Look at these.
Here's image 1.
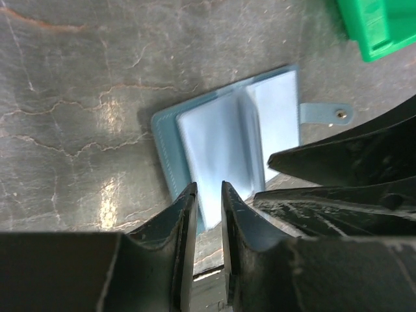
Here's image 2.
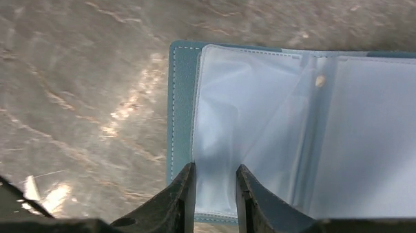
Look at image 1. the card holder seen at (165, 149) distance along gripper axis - 3.9 cm
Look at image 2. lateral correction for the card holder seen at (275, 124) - Right by 3.3 cm
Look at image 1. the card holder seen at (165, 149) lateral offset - Left by 3.0 cm
